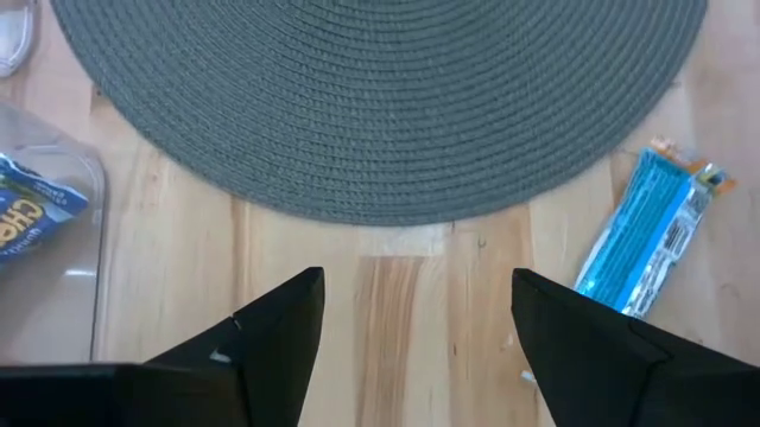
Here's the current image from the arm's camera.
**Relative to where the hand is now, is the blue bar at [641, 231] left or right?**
Right.

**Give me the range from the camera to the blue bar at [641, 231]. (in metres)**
0.179 m.

